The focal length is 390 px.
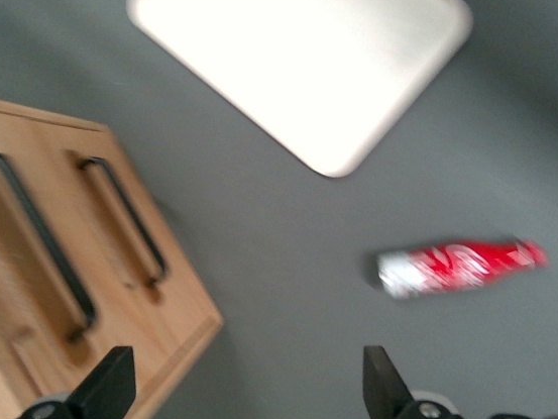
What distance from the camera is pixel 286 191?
0.543 m

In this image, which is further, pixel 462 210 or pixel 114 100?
pixel 114 100

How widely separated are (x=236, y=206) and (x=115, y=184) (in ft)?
0.548

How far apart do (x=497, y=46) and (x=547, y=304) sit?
0.335m

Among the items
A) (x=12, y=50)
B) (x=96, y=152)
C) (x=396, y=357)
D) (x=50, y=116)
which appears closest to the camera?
(x=50, y=116)

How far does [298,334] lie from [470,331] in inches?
9.26

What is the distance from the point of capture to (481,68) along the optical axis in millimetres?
492

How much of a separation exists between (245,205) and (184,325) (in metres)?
0.183

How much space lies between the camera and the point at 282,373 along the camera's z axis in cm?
57.1

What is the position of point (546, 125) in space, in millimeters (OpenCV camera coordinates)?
(331, -104, 488)

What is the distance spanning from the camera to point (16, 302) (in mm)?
287

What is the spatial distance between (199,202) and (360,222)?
0.231 meters

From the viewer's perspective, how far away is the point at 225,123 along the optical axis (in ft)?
1.792

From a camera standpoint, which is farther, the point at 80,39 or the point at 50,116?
the point at 80,39

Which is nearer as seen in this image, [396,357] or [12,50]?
[396,357]

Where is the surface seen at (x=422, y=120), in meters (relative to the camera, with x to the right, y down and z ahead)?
(0.185, -0.115, 0.509)

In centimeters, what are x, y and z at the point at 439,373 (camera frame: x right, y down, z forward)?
(22.3, 22.8, 53.7)

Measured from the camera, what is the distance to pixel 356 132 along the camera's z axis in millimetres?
522

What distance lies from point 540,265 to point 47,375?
0.559 meters

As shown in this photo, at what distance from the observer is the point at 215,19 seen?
1.751 feet

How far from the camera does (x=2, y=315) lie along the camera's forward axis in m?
0.271

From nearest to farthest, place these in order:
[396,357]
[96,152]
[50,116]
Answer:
1. [50,116]
2. [96,152]
3. [396,357]

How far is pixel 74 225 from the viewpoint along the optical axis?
1.263 feet
